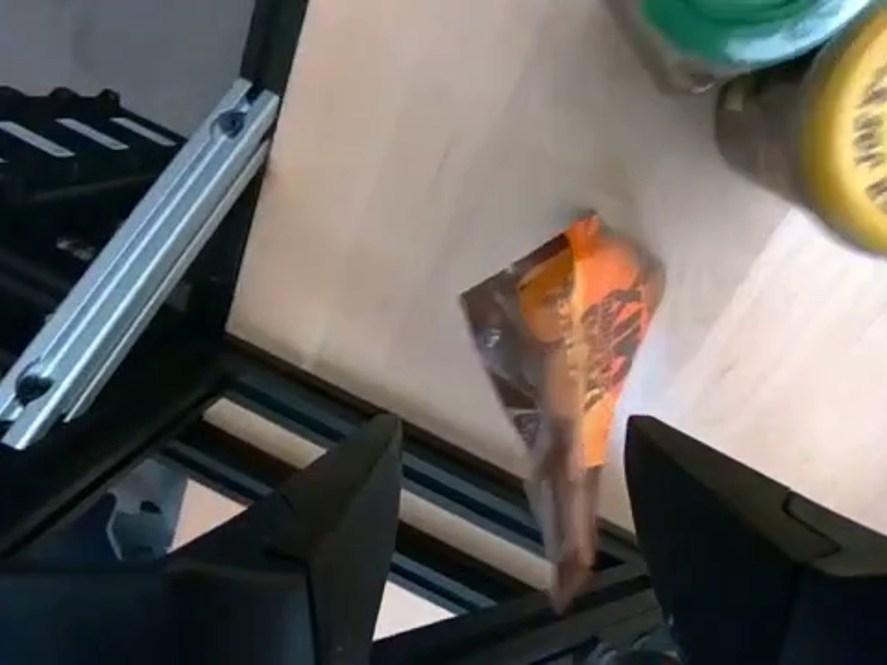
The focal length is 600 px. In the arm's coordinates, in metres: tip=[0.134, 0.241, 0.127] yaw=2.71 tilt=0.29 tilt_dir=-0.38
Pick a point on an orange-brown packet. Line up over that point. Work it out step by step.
Orange-brown packet: pixel (573, 351)
Where the gripper would land: (527, 403)
Gap right in the image ≈ 0.007 m
Gap up in the image ≈ 0.008 m
Image right, in the arm's axes = (cos(yaw), sin(yaw)) = (cos(2.71), sin(2.71)) = (-0.908, 0.418)
Image up, in the arm's axes = (-sin(yaw), cos(yaw)) = (-0.418, -0.908)
Move = gap right × image right + gap up × image up = 0.007 × (-0.908, 0.418) + 0.008 × (-0.418, -0.908) = (-0.010, -0.004) m
Goal = tip + move = (0.134, 0.241) + (-0.010, -0.004) = (0.124, 0.237) m
Length of the move = √((-0.010)² + (-0.004)²) = 0.011 m
Already lined up (within 0.02 m)? 0.011 < 0.02, so yes
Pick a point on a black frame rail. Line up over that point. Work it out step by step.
Black frame rail: pixel (255, 207)
Where the gripper would land: (527, 403)
Gap right in the image ≈ -0.134 m
Gap up in the image ≈ 0.016 m
Image right, in the arm's axes = (cos(yaw), sin(yaw)) = (cos(2.71), sin(2.71)) = (-0.908, 0.418)
Image up, in the arm's axes = (-sin(yaw), cos(yaw)) = (-0.418, -0.908)
Move = gap right × image right + gap up × image up = -0.134 × (-0.908, 0.418) + 0.016 × (-0.418, -0.908) = (0.115, -0.071) m
Goal = tip + move = (0.134, 0.241) + (0.115, -0.071) = (0.249, 0.170) m
Length of the move = √(0.115² + (-0.071)²) = 0.135 m
Already lined up (within 0.02 m)? 0.135 ≥ 0.02, so no
